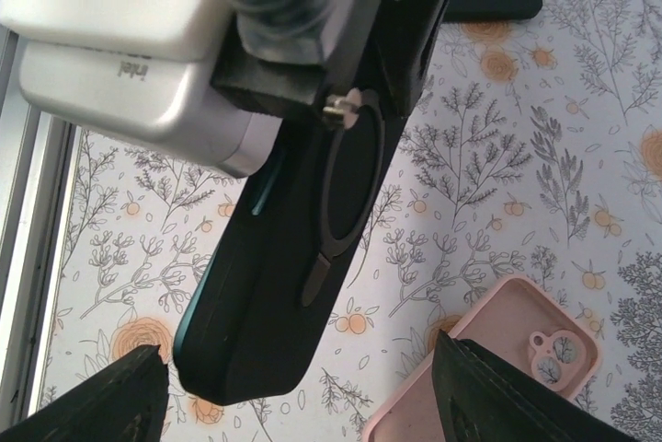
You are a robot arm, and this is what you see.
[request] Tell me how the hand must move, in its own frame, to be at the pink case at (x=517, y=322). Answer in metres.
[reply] right 0.14 meters, down 0.10 meters, forward 0.14 meters
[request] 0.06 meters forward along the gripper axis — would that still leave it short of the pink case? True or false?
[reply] true
